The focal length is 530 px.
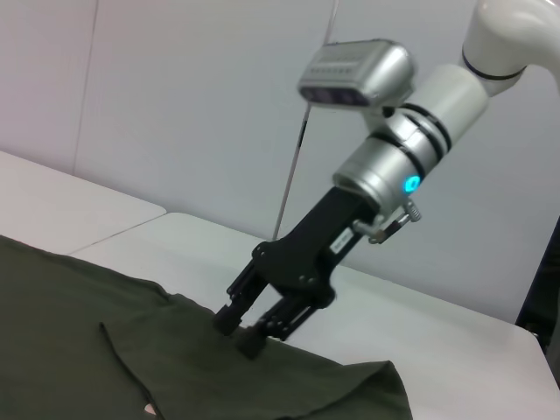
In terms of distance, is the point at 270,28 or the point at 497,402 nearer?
the point at 497,402

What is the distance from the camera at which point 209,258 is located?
0.730m

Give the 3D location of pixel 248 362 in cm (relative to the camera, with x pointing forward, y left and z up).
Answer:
(49.7, 2.4, -13.9)

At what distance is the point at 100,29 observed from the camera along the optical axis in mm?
865

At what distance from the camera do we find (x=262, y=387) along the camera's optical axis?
46.8cm

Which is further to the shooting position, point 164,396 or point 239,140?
point 239,140

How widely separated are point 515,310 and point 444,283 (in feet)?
0.350

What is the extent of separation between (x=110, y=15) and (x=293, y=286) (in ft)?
2.132

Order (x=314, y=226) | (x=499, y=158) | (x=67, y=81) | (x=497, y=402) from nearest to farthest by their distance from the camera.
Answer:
1. (x=314, y=226)
2. (x=497, y=402)
3. (x=499, y=158)
4. (x=67, y=81)

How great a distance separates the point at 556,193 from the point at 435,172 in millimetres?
164

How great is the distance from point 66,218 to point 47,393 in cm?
38.7

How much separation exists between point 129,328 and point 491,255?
537 millimetres

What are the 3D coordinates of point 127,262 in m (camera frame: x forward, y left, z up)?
(0.653, 0.179, -0.061)

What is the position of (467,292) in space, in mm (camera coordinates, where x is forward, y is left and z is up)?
(808, -291, -120)

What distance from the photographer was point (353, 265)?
33.11 inches

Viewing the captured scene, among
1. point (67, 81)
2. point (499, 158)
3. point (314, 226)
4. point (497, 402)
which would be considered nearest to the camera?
point (314, 226)

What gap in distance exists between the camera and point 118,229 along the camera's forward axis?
75.0 centimetres

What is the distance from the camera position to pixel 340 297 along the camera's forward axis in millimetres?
716

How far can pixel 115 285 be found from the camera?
0.584 m

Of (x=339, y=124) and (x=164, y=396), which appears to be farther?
(x=339, y=124)

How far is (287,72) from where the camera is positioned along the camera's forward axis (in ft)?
2.630

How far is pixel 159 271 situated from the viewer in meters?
0.653

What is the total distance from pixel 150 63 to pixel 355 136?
1.143 ft
